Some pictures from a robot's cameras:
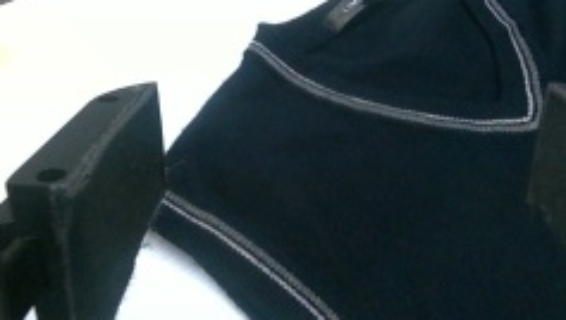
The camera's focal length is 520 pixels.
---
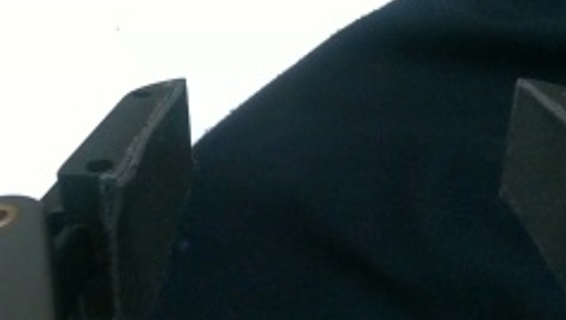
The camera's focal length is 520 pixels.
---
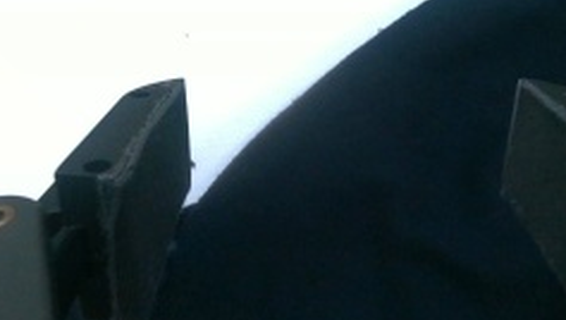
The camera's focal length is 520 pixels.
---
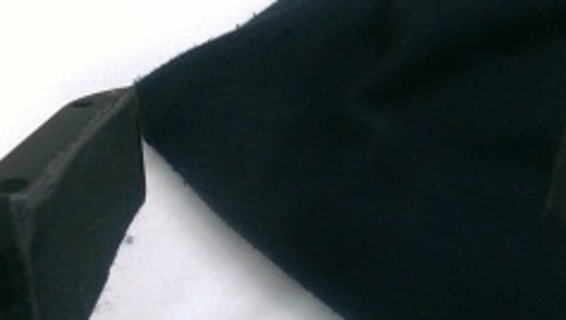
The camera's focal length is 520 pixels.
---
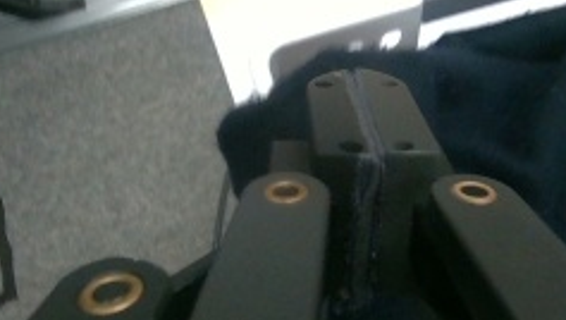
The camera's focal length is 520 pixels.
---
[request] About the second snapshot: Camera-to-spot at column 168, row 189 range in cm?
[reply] Seen from the camera, the spot at column 168, row 189 lies at a depth of 10.3 centimetres.
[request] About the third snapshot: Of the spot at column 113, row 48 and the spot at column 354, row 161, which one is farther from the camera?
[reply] Ranking the spot at column 354, row 161 and the spot at column 113, row 48 by depth, the farther comes out as the spot at column 113, row 48.
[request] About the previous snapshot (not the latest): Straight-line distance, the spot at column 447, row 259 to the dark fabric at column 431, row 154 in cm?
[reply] From the spot at column 447, row 259 to the dark fabric at column 431, row 154 it is 4.5 centimetres.
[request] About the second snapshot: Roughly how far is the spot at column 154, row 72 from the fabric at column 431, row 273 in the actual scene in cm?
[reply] Going straight from the spot at column 154, row 72 to the fabric at column 431, row 273 covers 18.2 centimetres.
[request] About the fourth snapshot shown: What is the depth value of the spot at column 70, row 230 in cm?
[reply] The camera sees the spot at column 70, row 230 at a depth of 7.9 centimetres.
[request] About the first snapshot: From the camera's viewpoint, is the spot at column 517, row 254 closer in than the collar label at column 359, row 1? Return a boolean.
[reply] True
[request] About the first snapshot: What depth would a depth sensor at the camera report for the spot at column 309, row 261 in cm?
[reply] Seen from the camera, the spot at column 309, row 261 lies at a depth of 24.3 centimetres.
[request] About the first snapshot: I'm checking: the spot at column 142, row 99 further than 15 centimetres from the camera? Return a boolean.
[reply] False
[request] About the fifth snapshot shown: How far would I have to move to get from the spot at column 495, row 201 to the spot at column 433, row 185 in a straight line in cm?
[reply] The Euclidean distance from the spot at column 495, row 201 to the spot at column 433, row 185 measures 1.0 centimetres.
